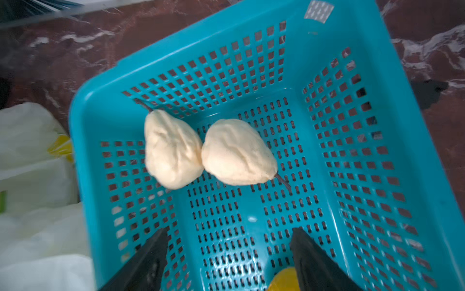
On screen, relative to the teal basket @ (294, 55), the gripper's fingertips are lower.
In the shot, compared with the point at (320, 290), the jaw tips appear higher.
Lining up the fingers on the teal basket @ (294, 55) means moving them 6.6cm right and 8.8cm up.
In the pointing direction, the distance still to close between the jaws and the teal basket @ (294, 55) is 12.5cm.
